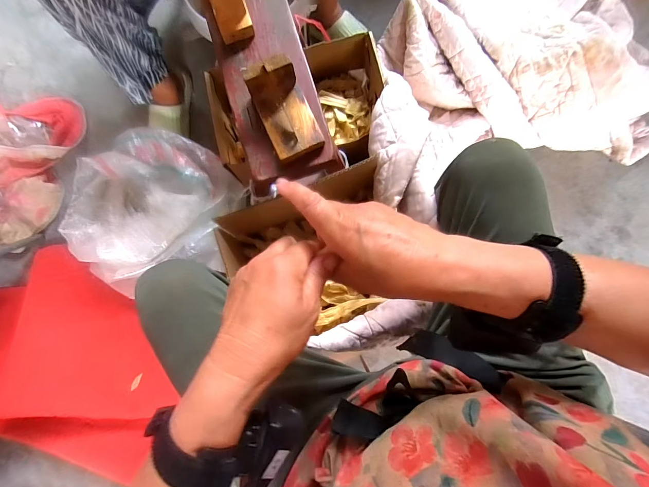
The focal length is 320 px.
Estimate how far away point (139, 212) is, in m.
0.725
